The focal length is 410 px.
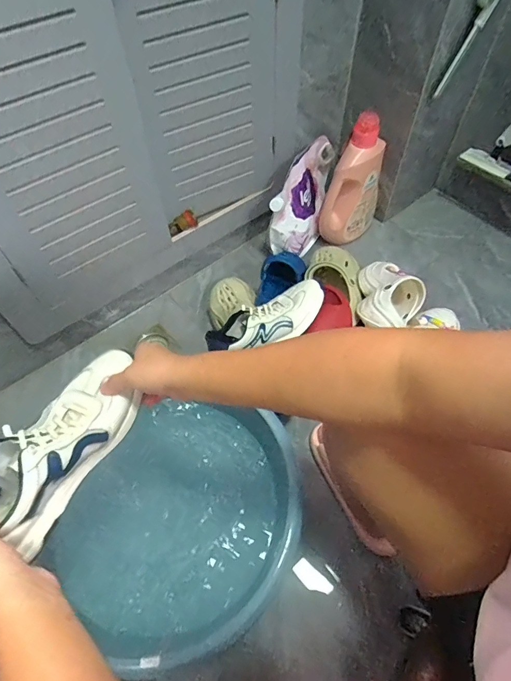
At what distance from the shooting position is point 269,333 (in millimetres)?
834

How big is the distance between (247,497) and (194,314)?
0.50 meters

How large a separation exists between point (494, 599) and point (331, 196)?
0.95 metres

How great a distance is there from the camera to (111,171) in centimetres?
78.3

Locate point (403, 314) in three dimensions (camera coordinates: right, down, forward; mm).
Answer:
(339, -59, 942)

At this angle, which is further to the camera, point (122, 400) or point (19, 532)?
point (122, 400)

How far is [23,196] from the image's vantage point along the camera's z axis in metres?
0.71

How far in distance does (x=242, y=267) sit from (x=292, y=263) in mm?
205

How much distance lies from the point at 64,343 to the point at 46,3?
2.056ft

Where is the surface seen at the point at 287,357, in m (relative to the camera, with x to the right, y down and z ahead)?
(0.029, 0.015, 0.374)

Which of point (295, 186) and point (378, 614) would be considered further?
point (295, 186)

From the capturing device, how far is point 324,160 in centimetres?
112.7

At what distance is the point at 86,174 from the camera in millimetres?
760

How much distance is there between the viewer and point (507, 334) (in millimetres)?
294

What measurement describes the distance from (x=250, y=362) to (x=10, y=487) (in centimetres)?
30.3

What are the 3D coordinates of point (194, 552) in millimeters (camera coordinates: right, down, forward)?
(-107, 371, 713)

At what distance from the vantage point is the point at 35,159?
688 mm

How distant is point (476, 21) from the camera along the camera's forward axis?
0.91 meters

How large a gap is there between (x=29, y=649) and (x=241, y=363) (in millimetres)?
270

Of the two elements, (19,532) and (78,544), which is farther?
(78,544)

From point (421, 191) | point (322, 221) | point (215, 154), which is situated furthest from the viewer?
point (421, 191)

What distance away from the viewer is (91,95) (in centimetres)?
67.9

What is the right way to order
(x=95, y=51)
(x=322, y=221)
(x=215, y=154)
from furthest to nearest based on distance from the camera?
(x=322, y=221), (x=215, y=154), (x=95, y=51)
